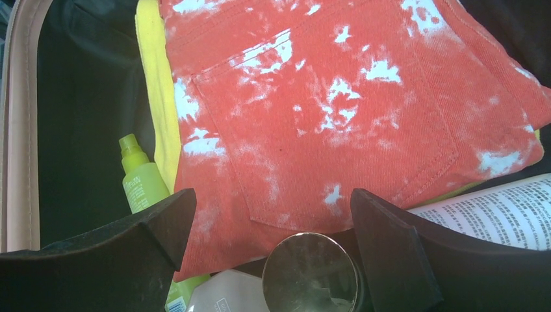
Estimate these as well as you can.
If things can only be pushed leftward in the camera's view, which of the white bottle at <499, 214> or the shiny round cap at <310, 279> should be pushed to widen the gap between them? The shiny round cap.
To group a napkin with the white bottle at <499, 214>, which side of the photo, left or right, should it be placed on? Right.
